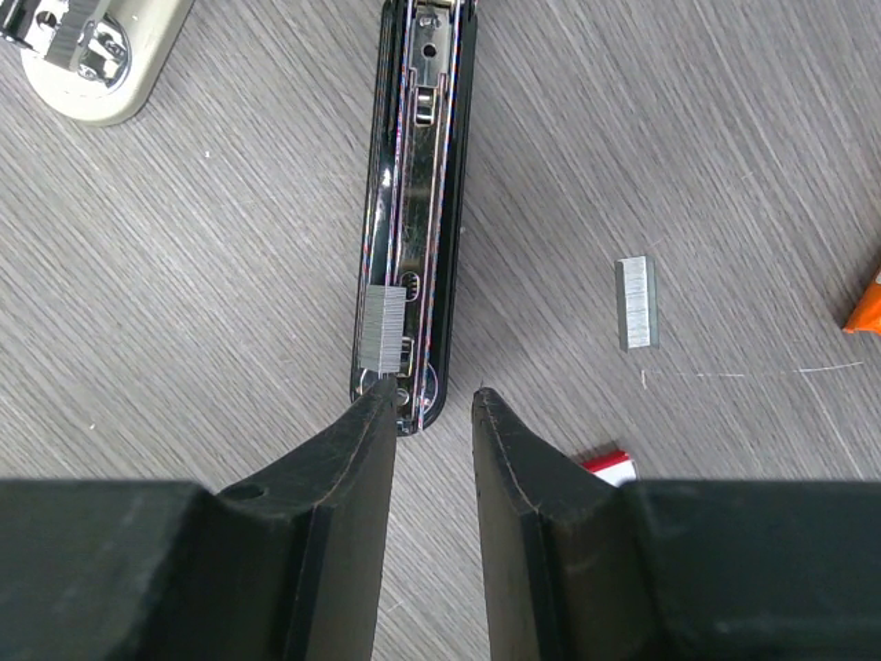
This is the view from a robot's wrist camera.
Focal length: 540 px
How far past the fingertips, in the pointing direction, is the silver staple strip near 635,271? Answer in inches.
2.7
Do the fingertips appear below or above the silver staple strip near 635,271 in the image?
below
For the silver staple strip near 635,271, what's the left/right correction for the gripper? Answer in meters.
0.076 to the right
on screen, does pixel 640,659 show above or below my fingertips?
below
